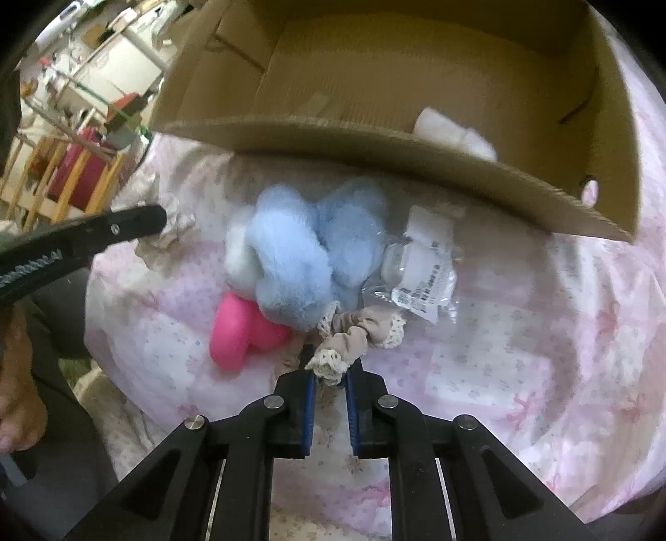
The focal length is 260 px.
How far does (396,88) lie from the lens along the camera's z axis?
0.489ft

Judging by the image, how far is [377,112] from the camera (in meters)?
0.16

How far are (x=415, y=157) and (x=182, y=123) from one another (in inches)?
5.12

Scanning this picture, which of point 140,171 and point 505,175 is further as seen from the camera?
point 140,171

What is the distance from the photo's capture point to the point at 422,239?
0.12 metres

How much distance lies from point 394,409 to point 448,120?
0.17m

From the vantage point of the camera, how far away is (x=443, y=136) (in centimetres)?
13.6

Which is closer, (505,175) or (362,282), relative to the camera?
(505,175)

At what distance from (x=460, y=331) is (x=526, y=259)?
0.192 feet

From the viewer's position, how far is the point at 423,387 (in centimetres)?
12.5

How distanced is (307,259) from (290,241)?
1.0cm

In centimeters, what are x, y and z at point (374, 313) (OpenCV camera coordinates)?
(1.9, 1.1, 11.3)

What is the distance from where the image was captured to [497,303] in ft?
0.40

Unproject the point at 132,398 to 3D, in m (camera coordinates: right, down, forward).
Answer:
(-0.180, 0.099, 0.164)

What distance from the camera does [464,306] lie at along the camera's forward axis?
12.9 centimetres

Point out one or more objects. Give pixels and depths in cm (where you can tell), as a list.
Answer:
- label (421, 271): 11.4 cm
- beige lace-edged scrunchie (357, 333)
- fluffy blue slippers (308, 254): 10.4 cm

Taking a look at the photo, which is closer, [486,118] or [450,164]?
[450,164]

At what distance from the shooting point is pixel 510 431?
0.343 feet
